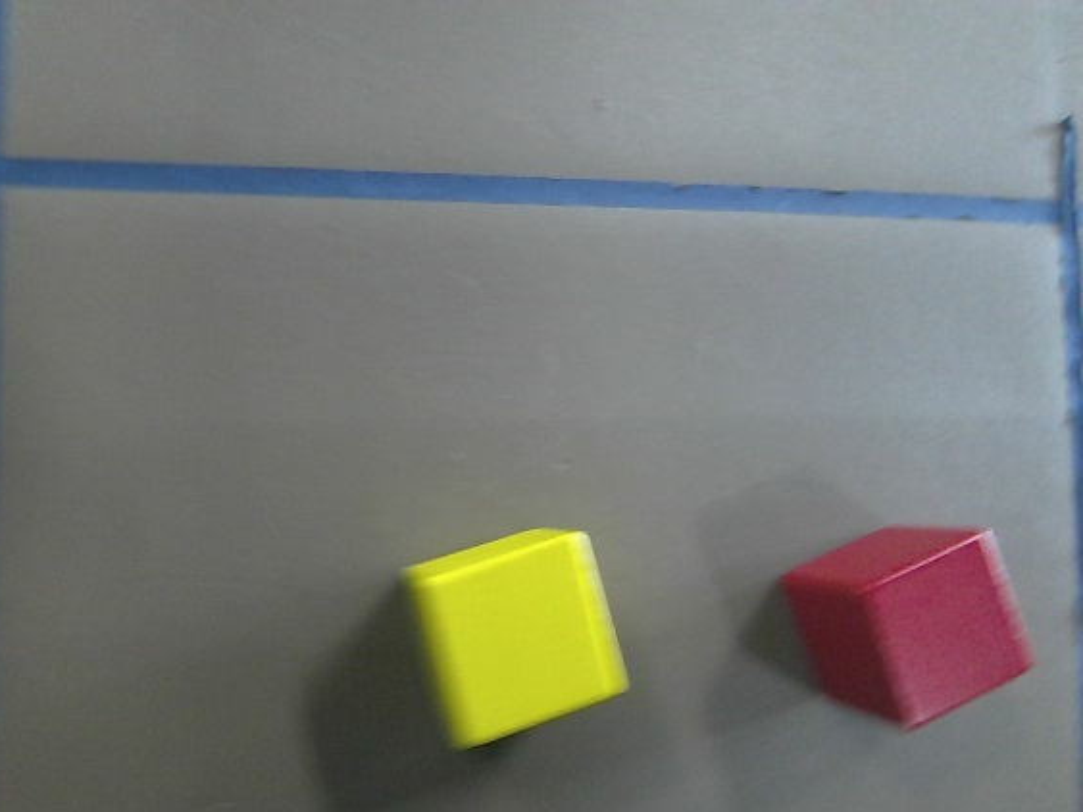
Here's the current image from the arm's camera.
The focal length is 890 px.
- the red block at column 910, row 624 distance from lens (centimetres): 28.0
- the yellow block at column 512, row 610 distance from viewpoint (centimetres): 25.7
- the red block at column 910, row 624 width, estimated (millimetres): 67
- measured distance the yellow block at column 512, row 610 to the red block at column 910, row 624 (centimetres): 12.8
